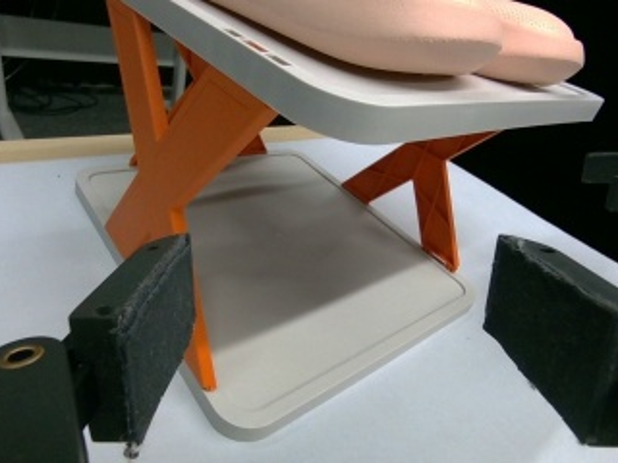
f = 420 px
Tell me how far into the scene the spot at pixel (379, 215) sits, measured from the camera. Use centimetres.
The estimated depth of the spot at pixel (379, 215) from the camera is 40.0 centimetres.
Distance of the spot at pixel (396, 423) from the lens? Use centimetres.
As far as I can tell, the spot at pixel (396, 423) is 23.3 centimetres from the camera.
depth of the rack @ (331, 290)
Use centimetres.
The distance between the camera and the rack @ (331, 290) comes out to 29.6 centimetres.
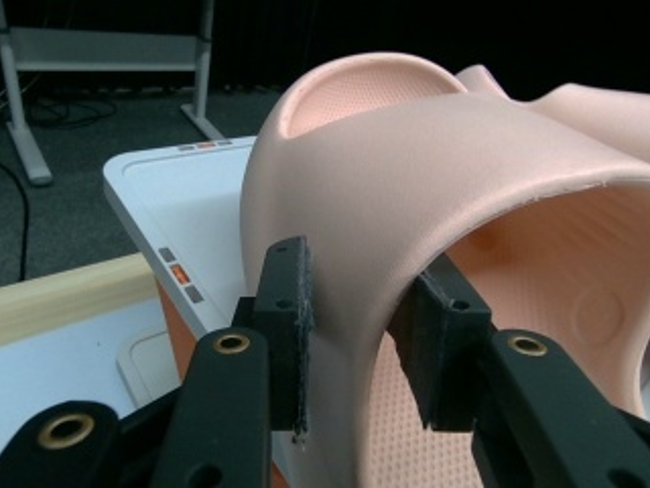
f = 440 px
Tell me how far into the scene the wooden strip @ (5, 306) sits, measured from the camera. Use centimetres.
The estimated depth of the wooden strip @ (5, 306) from the camera is 36.5 centimetres.
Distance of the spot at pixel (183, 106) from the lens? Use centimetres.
As far as I can tell, the spot at pixel (183, 106) is 211.3 centimetres from the camera.
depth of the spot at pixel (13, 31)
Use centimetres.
The distance between the camera and the spot at pixel (13, 31) comes out to 147.7 centimetres.
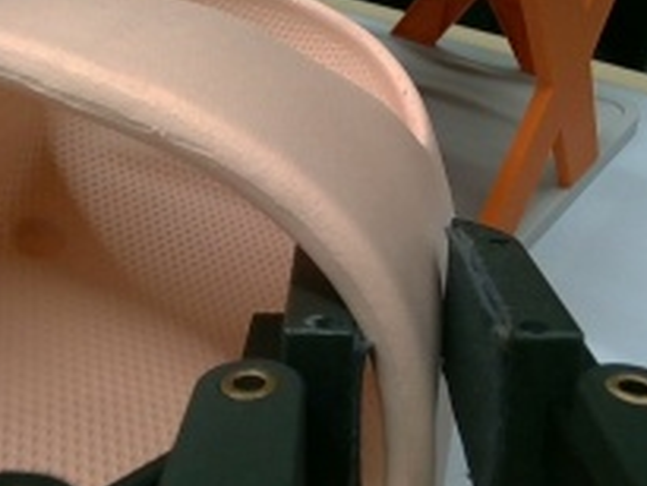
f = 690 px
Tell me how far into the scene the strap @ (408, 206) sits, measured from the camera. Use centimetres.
The estimated depth of the strap @ (408, 206) from the camera is 10.2 centimetres.
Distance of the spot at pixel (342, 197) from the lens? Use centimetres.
As far as I can tell, the spot at pixel (342, 197) is 8.4 centimetres from the camera.
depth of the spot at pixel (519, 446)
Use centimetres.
The distance between the camera and the spot at pixel (519, 446) comes out to 7.5 centimetres.
